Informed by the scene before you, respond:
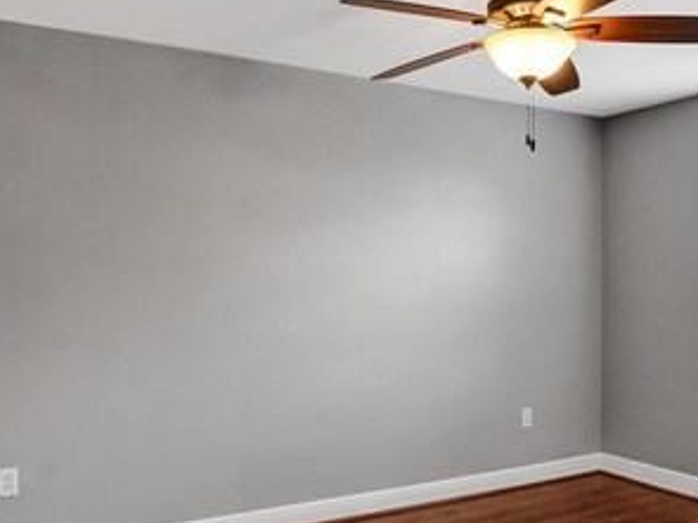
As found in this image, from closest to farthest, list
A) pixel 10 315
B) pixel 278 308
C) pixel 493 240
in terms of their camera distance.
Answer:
pixel 10 315 → pixel 278 308 → pixel 493 240

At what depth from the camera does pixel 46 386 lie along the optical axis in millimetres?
3165

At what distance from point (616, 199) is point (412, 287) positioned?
5.58ft

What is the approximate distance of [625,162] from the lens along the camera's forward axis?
4812 millimetres

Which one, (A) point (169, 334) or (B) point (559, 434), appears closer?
(A) point (169, 334)

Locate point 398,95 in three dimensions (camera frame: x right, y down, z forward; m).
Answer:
(0.29, -0.95, 4.15)

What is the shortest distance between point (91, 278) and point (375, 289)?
5.02 feet

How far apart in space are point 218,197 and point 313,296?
28.8 inches

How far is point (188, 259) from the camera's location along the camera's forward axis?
3.51 meters

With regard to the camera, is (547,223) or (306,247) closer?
(306,247)

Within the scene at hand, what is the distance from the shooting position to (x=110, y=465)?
3.29 m

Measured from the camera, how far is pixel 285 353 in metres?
3.75

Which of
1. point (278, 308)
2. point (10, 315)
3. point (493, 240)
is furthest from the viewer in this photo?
point (493, 240)

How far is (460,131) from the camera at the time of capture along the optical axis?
173 inches

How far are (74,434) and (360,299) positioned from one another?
5.31ft

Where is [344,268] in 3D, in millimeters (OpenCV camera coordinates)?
(-26, 44, 3947)

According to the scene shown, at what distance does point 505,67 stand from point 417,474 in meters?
2.59

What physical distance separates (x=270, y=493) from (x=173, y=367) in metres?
0.84

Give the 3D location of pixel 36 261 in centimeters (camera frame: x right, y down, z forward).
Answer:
(-137, 0, 317)

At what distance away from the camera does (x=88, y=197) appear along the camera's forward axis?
3.29m

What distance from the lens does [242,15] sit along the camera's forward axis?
3076 millimetres

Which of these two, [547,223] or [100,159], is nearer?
[100,159]

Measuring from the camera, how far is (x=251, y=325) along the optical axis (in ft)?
12.0
